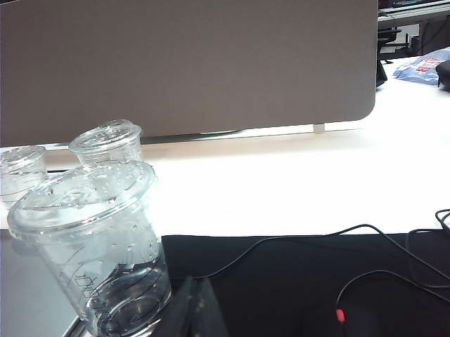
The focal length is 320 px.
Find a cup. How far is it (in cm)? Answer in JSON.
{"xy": [114, 140], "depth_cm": 40.3}
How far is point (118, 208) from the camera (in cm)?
19.6
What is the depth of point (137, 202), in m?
0.204
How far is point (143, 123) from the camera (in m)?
0.707
